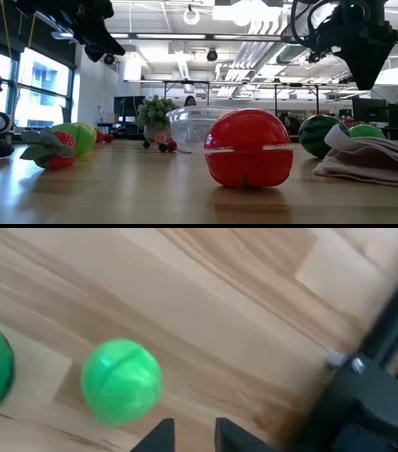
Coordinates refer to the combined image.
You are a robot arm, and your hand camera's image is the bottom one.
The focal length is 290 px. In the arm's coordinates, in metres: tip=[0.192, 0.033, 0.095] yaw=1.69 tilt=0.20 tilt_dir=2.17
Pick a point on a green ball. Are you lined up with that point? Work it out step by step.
Green ball: pixel (121, 382)
Where the gripper would land: (165, 379)
Gap right in the image ≈ -0.028 m
Gap up in the image ≈ 0.002 m
Image right, in the arm's axes = (cos(yaw), sin(yaw)) = (cos(1.69), sin(1.69)) = (-0.119, 0.993)
Image up, in the arm's axes = (-sin(yaw), cos(yaw)) = (-0.993, -0.119)
Move = gap right × image right + gap up × image up = -0.028 × (-0.119, 0.993) + 0.002 × (-0.993, -0.119) = (0.001, -0.028) m
New position = tip + move = (0.192, 0.033) + (0.001, -0.028) = (0.193, 0.005) m
Length of the move = √(0.001² + (-0.028)²) = 0.028 m
Lined up (within 0.02 m)? 0.028 ≥ 0.02, so no
